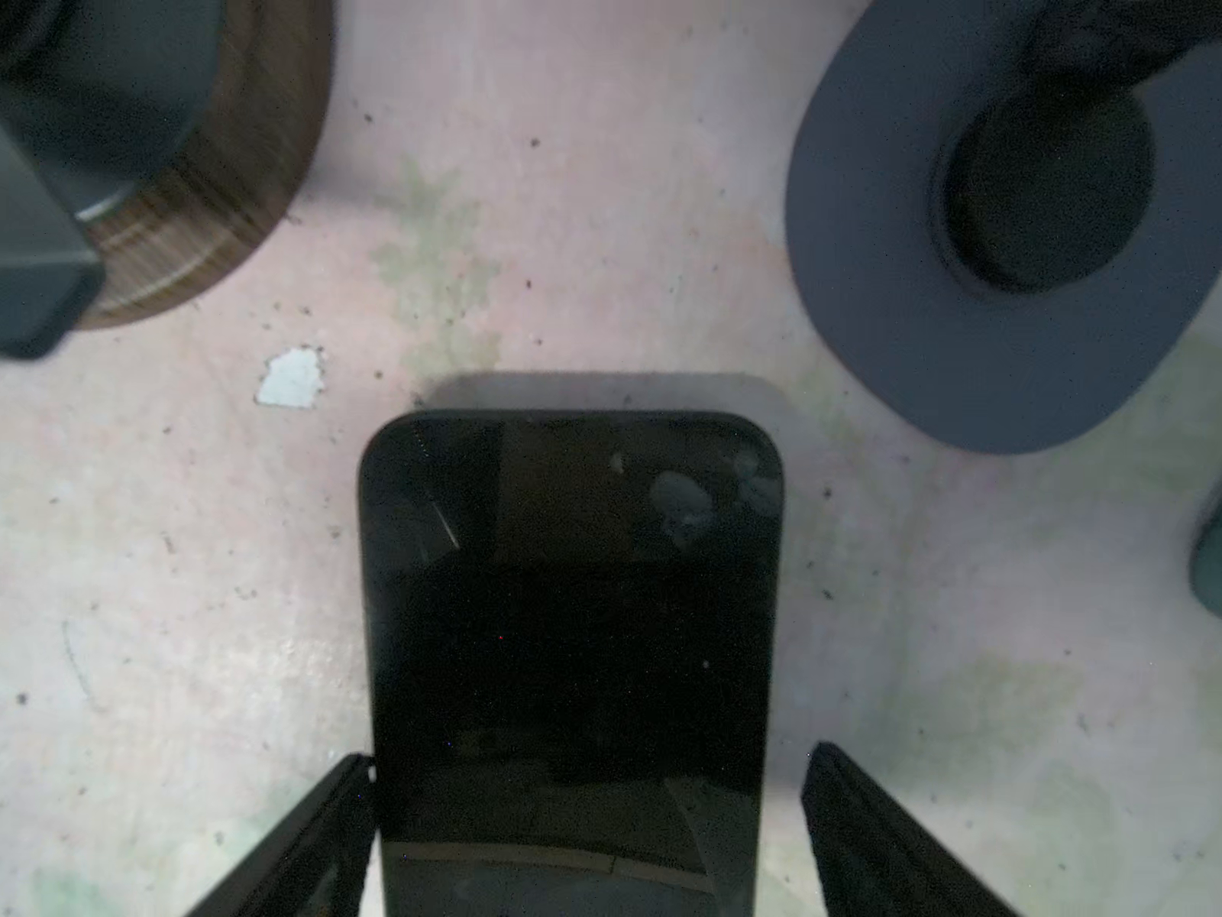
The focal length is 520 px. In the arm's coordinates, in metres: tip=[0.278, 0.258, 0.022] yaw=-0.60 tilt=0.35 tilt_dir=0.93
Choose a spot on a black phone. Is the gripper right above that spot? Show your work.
Black phone: at (572, 635)
Spot straight below the gripper: (577, 774)
Offset right in the picture: about -0.001 m
Offset up in the picture: about 0.026 m
Picture right, in the arm's axes = (cos(yaw), sin(yaw)) = (cos(-0.60), sin(-0.60)) = (0.825, -0.565)
Picture up, in the arm's axes = (-sin(yaw), cos(yaw)) = (0.565, 0.825)
Move = offset right * picture right + offset up * picture up = -0.001 * (0.825, -0.565) + 0.026 * (0.565, 0.825) = (0.014, 0.022) m
New position = tip + move = (0.278, 0.258) + (0.014, 0.022) = (0.292, 0.280) m
Length of the move = sqrt(0.014^2 + 0.022^2) = 0.026 m
Lined up (within 0.02 m)? 0.026 >= 0.02, so no
